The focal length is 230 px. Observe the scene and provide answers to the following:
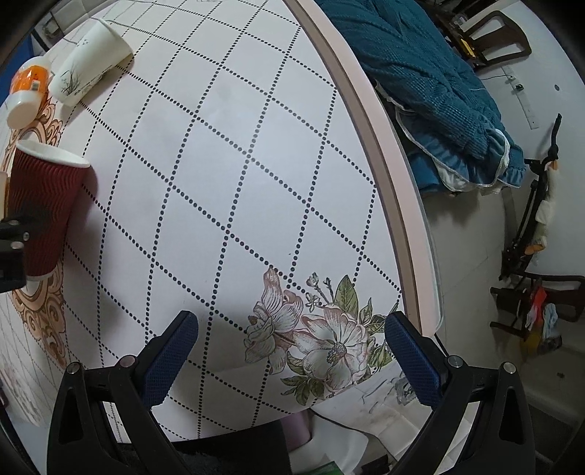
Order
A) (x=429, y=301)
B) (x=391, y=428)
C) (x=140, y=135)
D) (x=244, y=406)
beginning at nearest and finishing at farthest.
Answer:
(x=140, y=135) → (x=244, y=406) → (x=429, y=301) → (x=391, y=428)

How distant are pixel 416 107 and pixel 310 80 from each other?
27.69 inches

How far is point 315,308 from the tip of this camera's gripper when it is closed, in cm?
6.5

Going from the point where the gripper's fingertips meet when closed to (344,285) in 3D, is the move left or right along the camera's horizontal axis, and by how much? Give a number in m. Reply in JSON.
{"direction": "right", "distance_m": 0.046}

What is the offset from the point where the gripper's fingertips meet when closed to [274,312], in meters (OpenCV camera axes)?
(-0.015, 0.017, 0.053)

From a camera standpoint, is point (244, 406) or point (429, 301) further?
point (429, 301)

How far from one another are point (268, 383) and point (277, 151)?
207mm

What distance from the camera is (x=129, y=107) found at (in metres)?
0.141

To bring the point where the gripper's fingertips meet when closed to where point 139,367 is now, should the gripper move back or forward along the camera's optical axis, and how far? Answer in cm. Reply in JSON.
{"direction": "back", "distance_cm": 6.8}

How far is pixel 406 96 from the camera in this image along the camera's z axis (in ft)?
1.986

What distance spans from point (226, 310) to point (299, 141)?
154 mm

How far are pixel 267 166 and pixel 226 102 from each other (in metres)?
0.072

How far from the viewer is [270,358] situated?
18.4cm

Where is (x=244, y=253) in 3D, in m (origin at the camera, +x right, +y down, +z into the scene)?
(-0.036, 0.004, 0.174)

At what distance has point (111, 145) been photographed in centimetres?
14.2

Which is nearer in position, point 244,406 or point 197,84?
point 197,84

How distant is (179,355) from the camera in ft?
0.289

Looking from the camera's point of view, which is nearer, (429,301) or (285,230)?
(285,230)

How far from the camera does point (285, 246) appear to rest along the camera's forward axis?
18.0 cm

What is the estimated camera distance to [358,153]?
0.187m

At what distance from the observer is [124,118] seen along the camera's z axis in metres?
0.142

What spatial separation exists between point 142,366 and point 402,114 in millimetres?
993

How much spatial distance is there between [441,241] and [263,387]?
1285mm

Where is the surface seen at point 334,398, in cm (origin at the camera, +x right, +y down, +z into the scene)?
(12.4, 42.4, 52.7)

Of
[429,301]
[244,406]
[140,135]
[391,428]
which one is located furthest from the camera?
[391,428]

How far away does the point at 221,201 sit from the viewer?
0.551 ft

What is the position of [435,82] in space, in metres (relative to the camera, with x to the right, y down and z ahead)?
(0.532, -0.609, 0.524)
